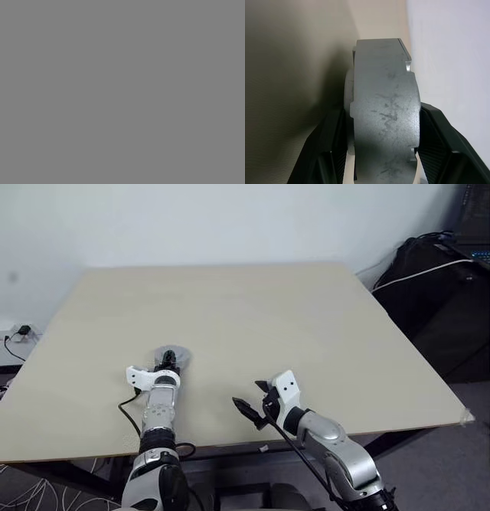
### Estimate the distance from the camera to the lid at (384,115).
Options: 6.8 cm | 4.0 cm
6.8 cm

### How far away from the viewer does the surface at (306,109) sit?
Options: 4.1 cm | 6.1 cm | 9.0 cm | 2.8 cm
9.0 cm

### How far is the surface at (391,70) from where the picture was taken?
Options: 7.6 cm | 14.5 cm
7.6 cm

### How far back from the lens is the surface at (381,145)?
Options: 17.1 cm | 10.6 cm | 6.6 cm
6.6 cm

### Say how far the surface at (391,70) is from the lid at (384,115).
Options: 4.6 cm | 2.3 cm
2.3 cm

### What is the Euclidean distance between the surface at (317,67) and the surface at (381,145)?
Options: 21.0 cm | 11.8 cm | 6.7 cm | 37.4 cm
6.7 cm

